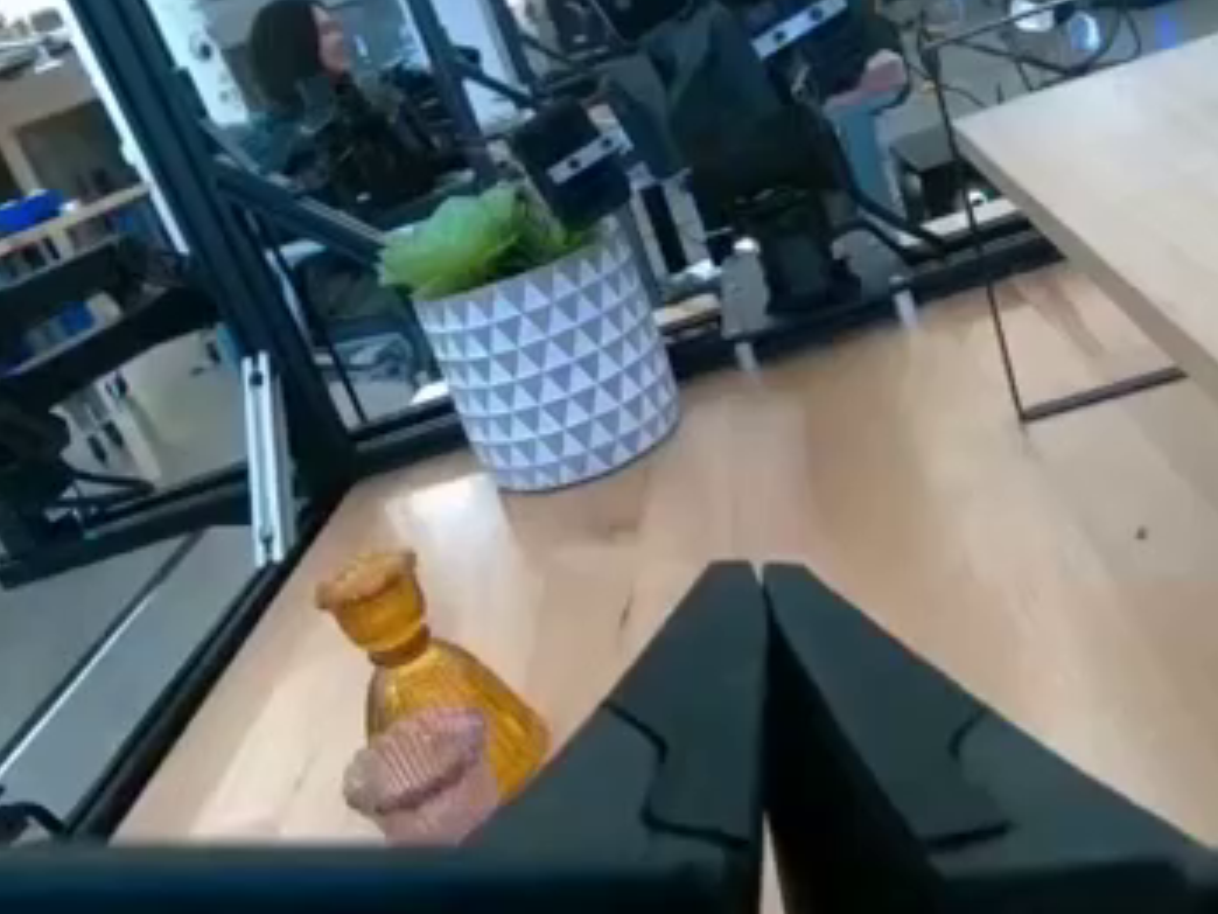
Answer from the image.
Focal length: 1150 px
**I need the width of the white patterned pot.**
12.2 centimetres.

**What distance is the white patterned pot from the camera at?**
62.4 centimetres.

